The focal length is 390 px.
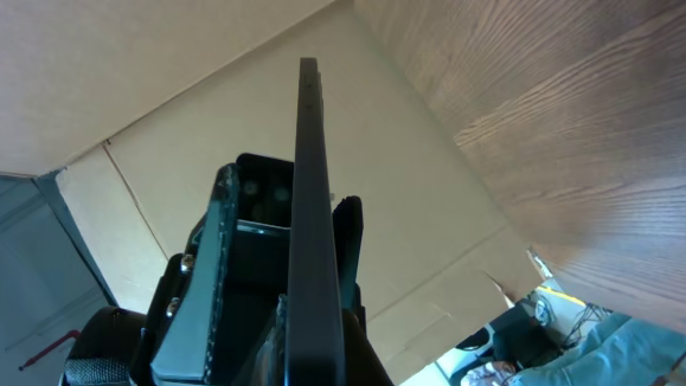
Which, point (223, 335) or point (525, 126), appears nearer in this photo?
point (223, 335)

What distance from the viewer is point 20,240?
249.7cm

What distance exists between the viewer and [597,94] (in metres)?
0.444

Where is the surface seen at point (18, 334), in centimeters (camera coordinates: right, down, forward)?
(-215.2, 94.0, 244.6)

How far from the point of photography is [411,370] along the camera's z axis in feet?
2.705

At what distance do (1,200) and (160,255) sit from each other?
2.556m

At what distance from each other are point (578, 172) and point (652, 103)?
0.571 feet

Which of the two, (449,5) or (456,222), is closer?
(449,5)

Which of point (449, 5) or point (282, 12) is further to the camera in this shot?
point (282, 12)

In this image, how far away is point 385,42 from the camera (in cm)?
82.9

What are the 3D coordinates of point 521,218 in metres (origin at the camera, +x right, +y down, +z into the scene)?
(0.364, 0.052, 0.799)

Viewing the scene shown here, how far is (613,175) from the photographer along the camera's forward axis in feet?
1.658

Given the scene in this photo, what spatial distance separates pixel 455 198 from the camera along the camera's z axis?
866mm

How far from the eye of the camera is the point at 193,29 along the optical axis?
0.602m

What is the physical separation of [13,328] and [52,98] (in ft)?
9.109

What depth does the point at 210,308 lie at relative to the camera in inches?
5.65

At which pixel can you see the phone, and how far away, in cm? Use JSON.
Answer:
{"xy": [308, 200], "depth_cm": 9.2}

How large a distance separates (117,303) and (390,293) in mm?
585
